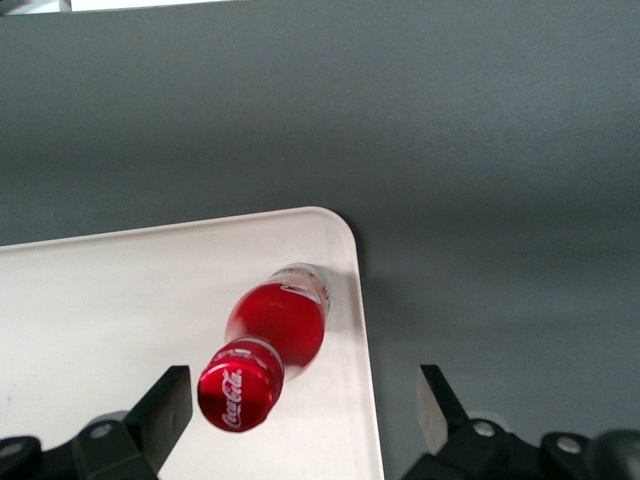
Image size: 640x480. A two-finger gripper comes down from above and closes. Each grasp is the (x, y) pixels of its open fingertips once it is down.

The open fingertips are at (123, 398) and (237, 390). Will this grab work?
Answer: No

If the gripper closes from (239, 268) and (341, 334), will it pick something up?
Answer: No

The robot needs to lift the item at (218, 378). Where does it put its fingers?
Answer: [[203, 331], [306, 392]]

